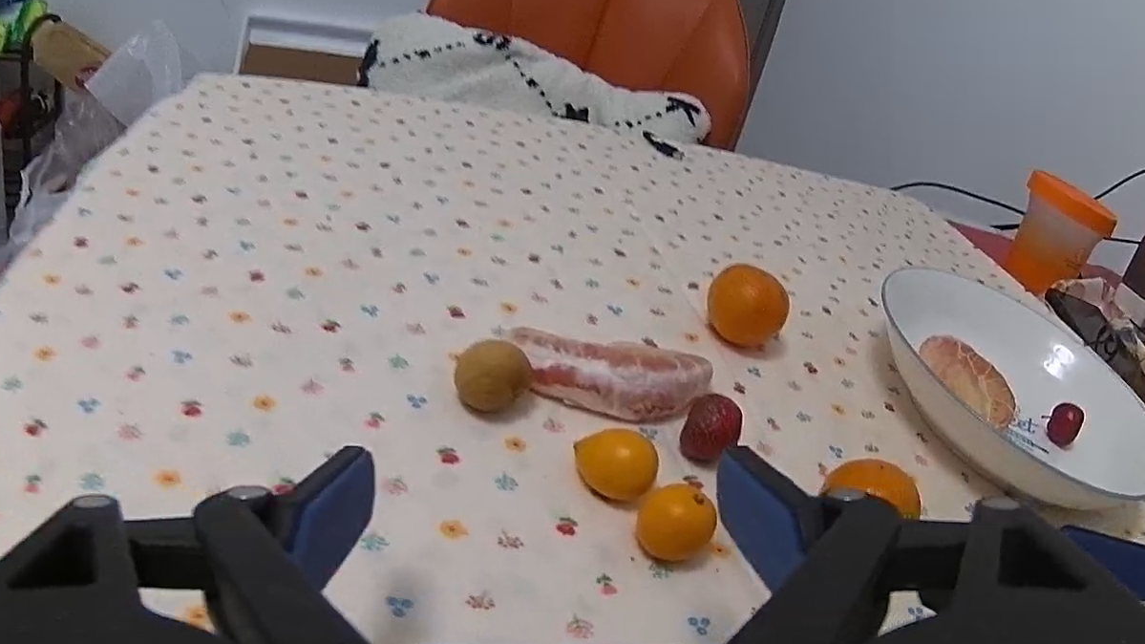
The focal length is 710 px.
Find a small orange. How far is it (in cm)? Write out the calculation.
Location: (745, 300)
Edges: (708, 287), (783, 325)
Apparent size = sqrt((783 - 708)^2 + (325 - 287)^2) = 84 px
Actual size: about 4.1 cm
Distance = focal length * actual size / apparent size = 710 * 4.1 / 84 = 34.7 cm
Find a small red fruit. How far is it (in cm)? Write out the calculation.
Location: (712, 425)
Edges: (699, 461), (724, 396)
Apparent size = sqrt((724 - 699)^2 + (461 - 396)^2) = 70 px
Actual size: about 2.6 cm
Distance = focal length * actual size / apparent size = 710 * 2.6 / 70 = 26.4 cm
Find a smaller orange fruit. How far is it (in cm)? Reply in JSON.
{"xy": [676, 520], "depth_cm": 20.7}
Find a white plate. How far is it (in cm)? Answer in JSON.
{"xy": [1116, 463], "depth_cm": 29.8}
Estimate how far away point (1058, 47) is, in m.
0.937
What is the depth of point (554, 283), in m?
0.350
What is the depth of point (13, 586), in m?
0.064
